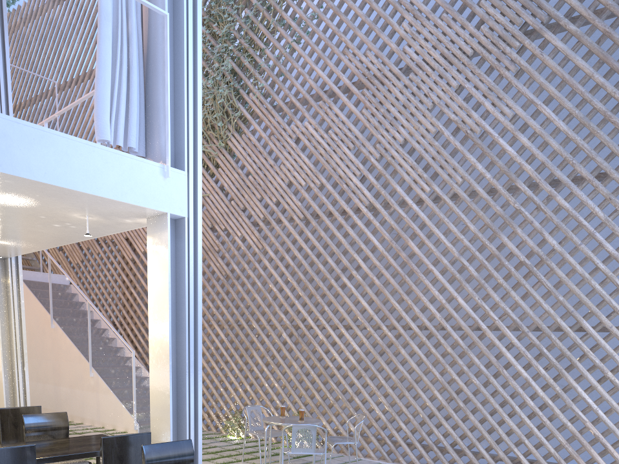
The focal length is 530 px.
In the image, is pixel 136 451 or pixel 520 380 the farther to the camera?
pixel 520 380

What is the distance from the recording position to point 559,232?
415 centimetres

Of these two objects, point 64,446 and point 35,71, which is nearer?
point 64,446

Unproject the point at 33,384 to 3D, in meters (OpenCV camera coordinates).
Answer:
(-2.68, 1.38, 5.00)

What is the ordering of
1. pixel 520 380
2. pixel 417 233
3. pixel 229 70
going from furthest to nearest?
pixel 229 70 → pixel 520 380 → pixel 417 233

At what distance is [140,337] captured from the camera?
5001 mm

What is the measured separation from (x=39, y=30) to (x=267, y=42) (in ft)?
10.5

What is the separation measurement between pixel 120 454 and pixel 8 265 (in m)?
2.18

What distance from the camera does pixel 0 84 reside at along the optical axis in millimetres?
3691

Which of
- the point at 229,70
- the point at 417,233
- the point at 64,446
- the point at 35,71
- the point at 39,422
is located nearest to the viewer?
the point at 64,446

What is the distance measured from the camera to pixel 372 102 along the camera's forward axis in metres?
3.93

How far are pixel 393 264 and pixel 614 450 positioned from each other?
67.2 inches

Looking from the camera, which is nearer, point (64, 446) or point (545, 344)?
point (64, 446)

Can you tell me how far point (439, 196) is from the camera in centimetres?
352

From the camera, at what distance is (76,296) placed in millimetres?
5586

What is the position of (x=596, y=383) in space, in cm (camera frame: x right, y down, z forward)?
(153, 75, 275)

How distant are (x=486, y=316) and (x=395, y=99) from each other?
4.79ft

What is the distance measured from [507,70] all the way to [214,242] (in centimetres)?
234

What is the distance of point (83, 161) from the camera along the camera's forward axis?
198cm

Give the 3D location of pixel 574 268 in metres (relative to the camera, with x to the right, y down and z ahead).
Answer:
(1.40, 0.19, 2.97)

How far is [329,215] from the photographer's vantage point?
4.11 meters

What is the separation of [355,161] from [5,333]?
2.52 meters

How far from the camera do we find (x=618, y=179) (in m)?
2.97
